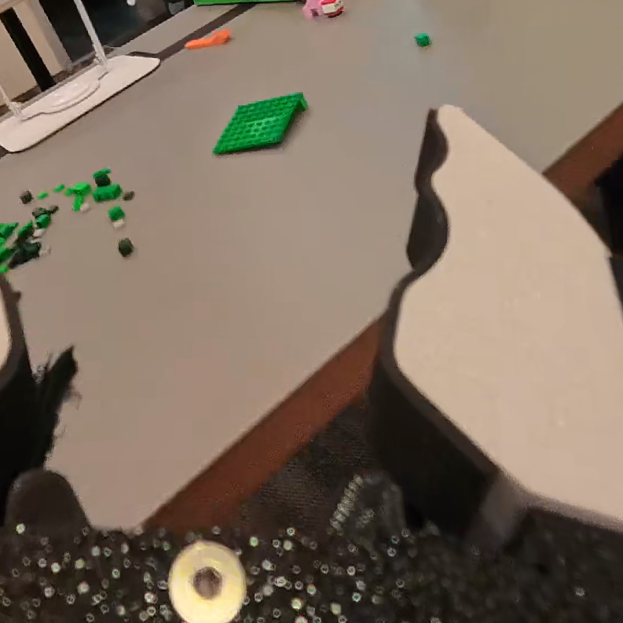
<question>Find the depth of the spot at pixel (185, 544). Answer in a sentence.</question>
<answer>Looking through the camera, the spot at pixel (185, 544) is about 5.8 cm away.</answer>
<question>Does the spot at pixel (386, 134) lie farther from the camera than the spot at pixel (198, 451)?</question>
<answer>Yes</answer>
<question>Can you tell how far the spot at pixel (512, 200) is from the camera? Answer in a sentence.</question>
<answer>From the viewpoint of this photo, the spot at pixel (512, 200) is 10.3 cm away.</answer>
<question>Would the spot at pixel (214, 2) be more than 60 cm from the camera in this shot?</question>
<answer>Yes</answer>
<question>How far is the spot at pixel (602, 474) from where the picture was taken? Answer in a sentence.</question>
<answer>The spot at pixel (602, 474) appears at a camera distance of 7.3 cm.</answer>
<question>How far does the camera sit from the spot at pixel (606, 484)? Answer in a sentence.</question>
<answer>From the lens, the spot at pixel (606, 484) is about 7.3 cm away.</answer>
